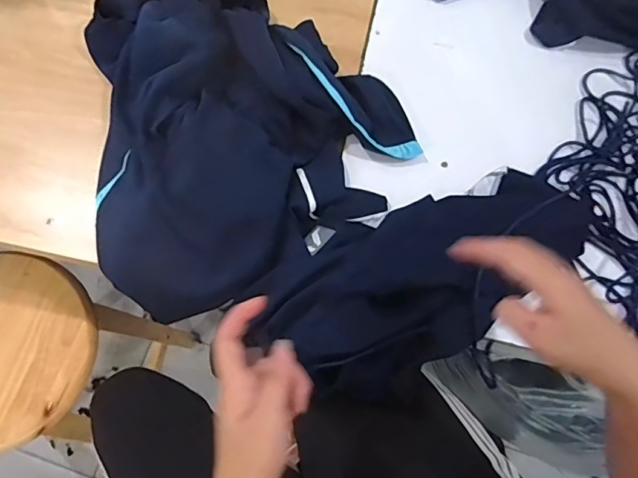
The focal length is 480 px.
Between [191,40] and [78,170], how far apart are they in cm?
22.1

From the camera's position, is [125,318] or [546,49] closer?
[546,49]

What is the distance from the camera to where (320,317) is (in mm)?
520

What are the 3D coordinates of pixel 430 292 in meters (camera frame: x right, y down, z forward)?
(0.120, 0.059, 0.527)

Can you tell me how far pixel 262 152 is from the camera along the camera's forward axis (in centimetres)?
57.8

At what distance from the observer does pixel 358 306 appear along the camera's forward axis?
51.3 centimetres

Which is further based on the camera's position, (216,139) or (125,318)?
(125,318)

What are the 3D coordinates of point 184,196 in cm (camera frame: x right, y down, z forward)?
(-15.5, -4.9, 54.3)

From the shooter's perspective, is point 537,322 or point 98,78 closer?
point 537,322

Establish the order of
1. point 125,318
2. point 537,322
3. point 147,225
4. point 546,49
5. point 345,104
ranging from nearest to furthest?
1. point 537,322
2. point 147,225
3. point 345,104
4. point 546,49
5. point 125,318

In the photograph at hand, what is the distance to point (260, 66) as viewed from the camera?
60.4cm

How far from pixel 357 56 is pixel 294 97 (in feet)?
0.60

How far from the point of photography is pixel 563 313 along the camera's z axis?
0.34m

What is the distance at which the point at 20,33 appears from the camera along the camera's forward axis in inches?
27.13

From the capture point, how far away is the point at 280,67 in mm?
596

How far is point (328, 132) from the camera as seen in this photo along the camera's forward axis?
614mm

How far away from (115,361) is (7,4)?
2.901 ft

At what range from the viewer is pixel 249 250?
21.94 inches

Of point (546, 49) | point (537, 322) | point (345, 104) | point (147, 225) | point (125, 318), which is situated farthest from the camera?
point (125, 318)

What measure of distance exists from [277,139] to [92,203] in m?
0.25

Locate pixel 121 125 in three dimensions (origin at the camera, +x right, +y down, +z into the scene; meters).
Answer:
(-0.258, -0.147, 0.620)

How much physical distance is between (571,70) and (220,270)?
559mm

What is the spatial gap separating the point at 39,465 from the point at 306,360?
1.14 meters
